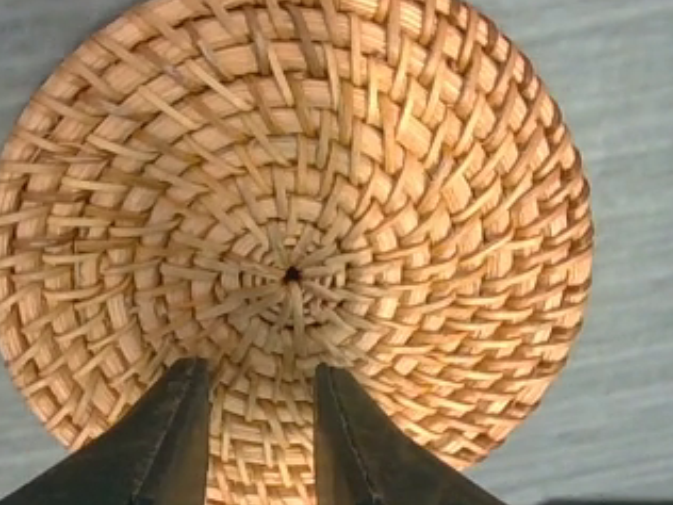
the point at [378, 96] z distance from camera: 134 mm
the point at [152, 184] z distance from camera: 134 mm
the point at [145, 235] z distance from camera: 137 mm
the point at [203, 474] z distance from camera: 137 mm
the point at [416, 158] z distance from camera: 138 mm
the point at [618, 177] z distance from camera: 153 mm
